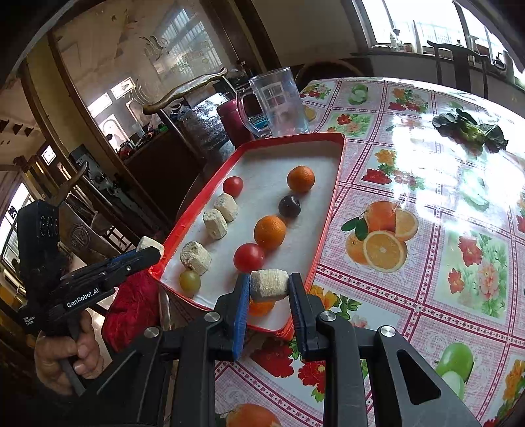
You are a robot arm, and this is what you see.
Input: Would a finger opening of 6 cm be too small for the orange located at (x=270, y=229)? True or false?
Output: false
Input: Seen in the photo, is the green grape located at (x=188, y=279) positioned left or right of the orange located at (x=270, y=229)?
Output: left
Input: Judging by the image, which way, down or up, should the green grape go to reach the red-rimmed tray located at (x=263, y=163)?
Output: up
Input: What depth direction, closer to the camera or farther from it, takes the red-rimmed tray located at (x=263, y=163) to the red tomato located at (x=248, y=257)?
Output: closer
Input: The orange located at (x=270, y=229) is the goal; which way does the red-rimmed tray located at (x=263, y=163) move relative to the camera: farther or closer?
Output: closer
Input: Versus the green grape, is the red-rimmed tray located at (x=263, y=163) closer or farther in camera depth?
Output: farther
